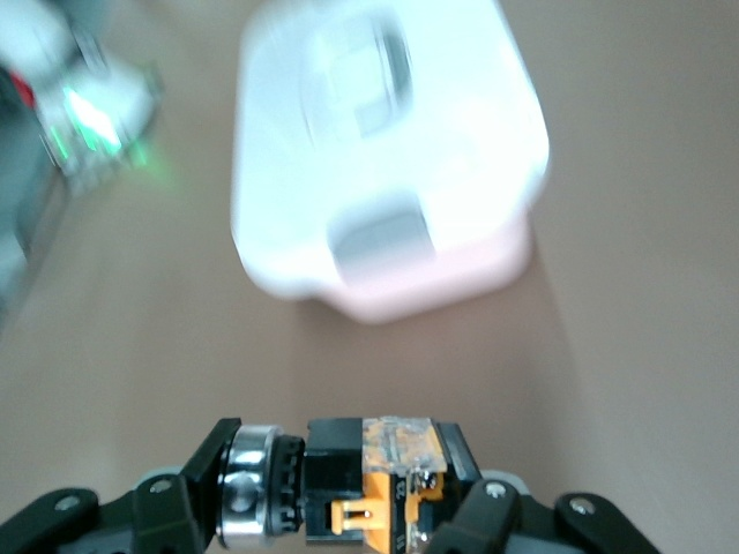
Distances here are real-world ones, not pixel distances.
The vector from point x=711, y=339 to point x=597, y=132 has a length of 22 centimeters.
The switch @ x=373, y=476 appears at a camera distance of 12 centimeters.
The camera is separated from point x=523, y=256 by 41 centimeters.
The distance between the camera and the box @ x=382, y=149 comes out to 31 centimeters.
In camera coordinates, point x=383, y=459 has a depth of 12 centimeters.
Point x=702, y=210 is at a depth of 36 centimeters.
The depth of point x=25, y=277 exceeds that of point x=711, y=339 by 44 centimeters.
